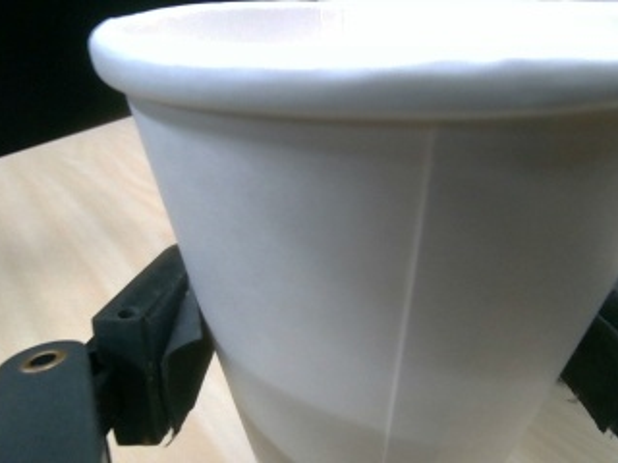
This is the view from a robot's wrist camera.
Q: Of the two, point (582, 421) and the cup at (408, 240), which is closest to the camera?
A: The cup at (408, 240).
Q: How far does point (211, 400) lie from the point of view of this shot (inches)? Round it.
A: 8 in.
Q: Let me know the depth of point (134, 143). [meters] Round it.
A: 0.45 m.
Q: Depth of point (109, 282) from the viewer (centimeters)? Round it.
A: 28 cm.
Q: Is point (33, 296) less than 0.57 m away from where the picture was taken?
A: Yes.
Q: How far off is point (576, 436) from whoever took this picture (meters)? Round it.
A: 0.17 m.
